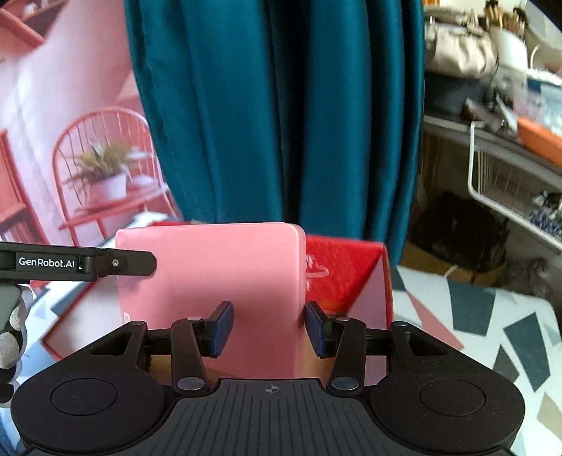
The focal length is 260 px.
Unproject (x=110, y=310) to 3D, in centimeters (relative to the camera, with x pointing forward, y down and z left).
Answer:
(25.1, 7.3, 17.8)

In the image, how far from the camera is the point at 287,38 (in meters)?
0.279

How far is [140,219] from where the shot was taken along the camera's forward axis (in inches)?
24.18

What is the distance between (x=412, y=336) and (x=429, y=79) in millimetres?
507

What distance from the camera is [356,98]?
29.6 cm

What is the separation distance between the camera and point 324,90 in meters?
0.306

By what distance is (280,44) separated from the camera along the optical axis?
285mm

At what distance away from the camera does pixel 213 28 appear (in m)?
0.257

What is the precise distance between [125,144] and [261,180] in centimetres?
61.1

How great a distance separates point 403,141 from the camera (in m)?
0.361

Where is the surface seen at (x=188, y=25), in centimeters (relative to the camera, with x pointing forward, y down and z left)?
(26.0, -30.9, 11.3)

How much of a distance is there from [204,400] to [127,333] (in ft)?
0.147

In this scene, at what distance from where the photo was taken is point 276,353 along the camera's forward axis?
0.132 metres

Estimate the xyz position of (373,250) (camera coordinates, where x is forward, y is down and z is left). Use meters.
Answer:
(0.263, 0.006, -0.110)

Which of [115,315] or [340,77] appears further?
[340,77]

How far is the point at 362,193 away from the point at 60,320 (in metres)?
0.433

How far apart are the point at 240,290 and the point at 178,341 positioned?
0.217ft

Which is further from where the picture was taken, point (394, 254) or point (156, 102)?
point (394, 254)

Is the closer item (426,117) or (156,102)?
(426,117)

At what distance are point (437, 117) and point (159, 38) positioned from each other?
0.451 metres

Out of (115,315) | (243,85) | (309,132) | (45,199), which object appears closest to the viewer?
(115,315)

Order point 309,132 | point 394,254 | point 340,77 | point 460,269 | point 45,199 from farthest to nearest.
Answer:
point 45,199 → point 460,269 → point 394,254 → point 309,132 → point 340,77

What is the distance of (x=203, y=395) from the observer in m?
0.053
